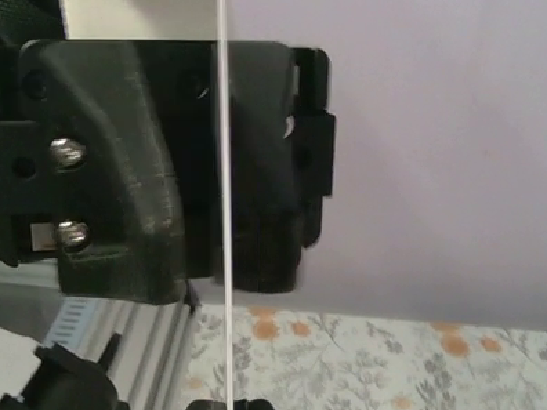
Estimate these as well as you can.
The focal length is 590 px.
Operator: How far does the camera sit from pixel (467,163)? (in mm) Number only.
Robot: 616
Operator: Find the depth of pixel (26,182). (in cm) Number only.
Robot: 15.9
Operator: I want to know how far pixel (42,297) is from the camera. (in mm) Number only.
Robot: 676
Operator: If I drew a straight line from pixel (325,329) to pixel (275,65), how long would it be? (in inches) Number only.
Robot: 21.6
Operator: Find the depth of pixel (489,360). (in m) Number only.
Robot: 0.633
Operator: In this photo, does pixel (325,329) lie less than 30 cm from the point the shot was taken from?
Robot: Nope
